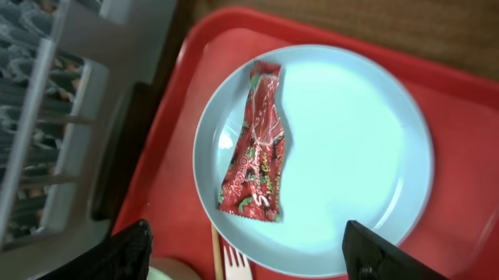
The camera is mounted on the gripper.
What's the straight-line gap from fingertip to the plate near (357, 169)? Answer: roughly 14.1 cm
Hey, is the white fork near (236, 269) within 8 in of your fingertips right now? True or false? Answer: True
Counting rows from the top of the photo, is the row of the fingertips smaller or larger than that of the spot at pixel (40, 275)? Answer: Smaller
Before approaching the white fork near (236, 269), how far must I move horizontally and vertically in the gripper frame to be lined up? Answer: Left by 1.0 cm / down by 13.1 cm
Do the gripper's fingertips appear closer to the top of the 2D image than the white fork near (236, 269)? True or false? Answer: True
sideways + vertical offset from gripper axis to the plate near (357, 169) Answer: Right by 8.9 cm / down by 3.6 cm
